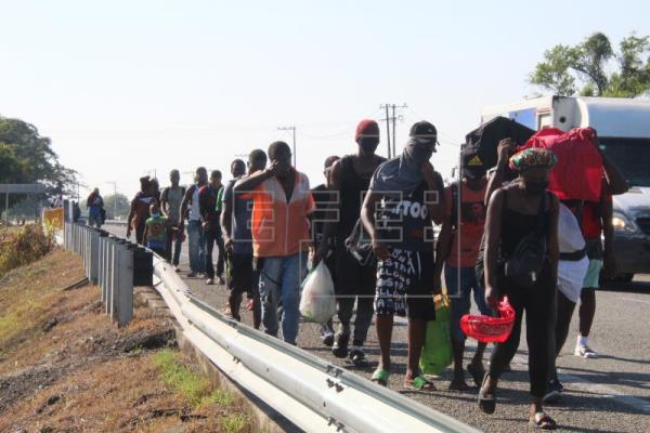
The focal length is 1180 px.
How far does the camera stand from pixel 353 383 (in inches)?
215

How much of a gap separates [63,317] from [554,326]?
1154 cm

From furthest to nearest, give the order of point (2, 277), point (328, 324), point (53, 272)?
point (2, 277) → point (53, 272) → point (328, 324)

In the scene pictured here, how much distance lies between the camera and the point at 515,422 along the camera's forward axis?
7625 millimetres

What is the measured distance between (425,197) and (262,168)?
2.41 metres

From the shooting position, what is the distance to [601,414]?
800 centimetres

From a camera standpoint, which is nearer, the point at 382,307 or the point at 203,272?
the point at 382,307

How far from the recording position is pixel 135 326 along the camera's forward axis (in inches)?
479

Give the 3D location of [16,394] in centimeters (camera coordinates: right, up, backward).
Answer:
(-314, -181, -1201)

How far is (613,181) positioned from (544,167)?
2.16 m

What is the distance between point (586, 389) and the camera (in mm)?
9047

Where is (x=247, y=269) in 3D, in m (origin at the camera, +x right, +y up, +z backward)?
(-0.73, -0.50, -11.18)

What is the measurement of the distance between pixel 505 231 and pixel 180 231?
1306cm

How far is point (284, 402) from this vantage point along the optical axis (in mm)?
6430

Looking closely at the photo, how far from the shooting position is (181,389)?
8703 millimetres

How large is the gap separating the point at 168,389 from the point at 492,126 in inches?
136

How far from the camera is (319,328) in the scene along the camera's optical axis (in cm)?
1289

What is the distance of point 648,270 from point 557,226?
452 inches

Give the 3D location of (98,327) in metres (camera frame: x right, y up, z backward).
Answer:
(-2.69, -1.32, -13.97)

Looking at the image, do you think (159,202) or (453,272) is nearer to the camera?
(453,272)

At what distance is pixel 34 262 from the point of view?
35.7m

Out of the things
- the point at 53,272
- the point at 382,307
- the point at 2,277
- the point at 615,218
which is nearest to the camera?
the point at 382,307
